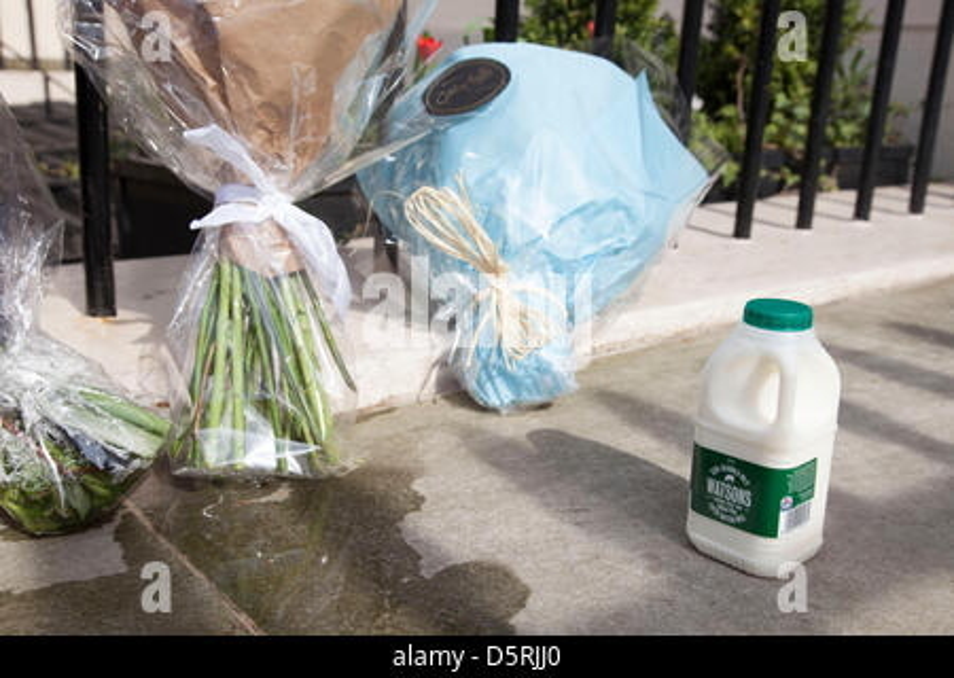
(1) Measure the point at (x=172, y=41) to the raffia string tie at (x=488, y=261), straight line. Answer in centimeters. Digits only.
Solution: 27.1
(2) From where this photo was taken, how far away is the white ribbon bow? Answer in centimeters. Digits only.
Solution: 92.5
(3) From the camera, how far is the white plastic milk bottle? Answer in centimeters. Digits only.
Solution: 83.4
